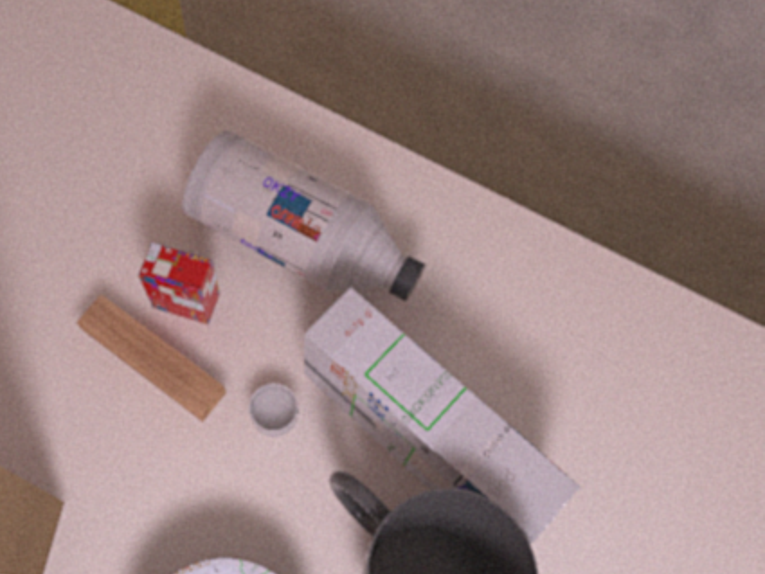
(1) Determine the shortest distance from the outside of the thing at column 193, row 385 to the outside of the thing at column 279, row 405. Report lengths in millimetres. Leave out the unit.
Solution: 20
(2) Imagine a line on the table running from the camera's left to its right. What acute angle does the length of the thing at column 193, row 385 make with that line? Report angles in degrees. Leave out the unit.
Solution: 35
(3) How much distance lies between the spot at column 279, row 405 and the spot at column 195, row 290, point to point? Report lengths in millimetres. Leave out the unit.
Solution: 102
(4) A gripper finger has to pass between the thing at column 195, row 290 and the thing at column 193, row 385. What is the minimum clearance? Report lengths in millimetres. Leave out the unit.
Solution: 17
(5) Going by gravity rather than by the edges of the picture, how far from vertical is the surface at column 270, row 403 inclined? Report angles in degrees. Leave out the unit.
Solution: 89
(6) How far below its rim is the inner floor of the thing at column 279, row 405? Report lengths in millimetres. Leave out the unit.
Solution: 12
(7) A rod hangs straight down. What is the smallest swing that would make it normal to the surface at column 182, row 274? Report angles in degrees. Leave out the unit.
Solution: 0
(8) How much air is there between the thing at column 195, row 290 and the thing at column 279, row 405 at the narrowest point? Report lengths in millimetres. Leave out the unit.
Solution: 63
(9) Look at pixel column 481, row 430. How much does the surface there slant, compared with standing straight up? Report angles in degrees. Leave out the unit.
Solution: 90
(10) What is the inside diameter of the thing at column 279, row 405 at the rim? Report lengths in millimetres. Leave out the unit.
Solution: 31
